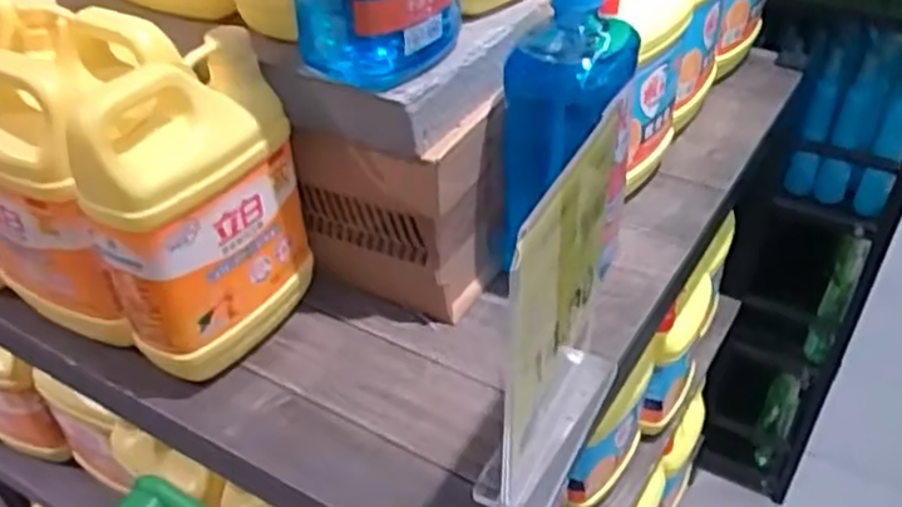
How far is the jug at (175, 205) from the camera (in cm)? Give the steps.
Edge pixels: (144, 65), (255, 349)
Physical size ≈ 21.3 cm
Apparent size = √((255 - 144)² + (349 - 65)²) = 305 px
Focal length ≈ 800 px
Depth = focal length × physical size / apparent size = 800 × 21.3 / 305 = 55.9 cm
